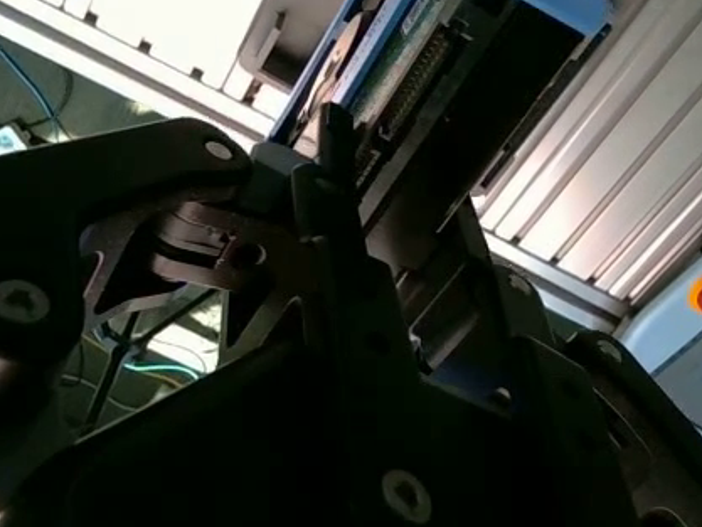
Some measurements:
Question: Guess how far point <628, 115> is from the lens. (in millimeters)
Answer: Roughly 481mm from the viewpoint.

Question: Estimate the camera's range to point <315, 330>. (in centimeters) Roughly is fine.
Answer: I'd estimate 9cm.

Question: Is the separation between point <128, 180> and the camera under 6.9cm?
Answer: No.

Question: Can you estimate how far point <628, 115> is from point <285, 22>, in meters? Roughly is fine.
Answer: The distance is about 0.25m.

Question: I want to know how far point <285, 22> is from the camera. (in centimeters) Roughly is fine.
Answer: The depth is 43cm.

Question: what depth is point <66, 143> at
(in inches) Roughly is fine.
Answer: Looks like 4in.

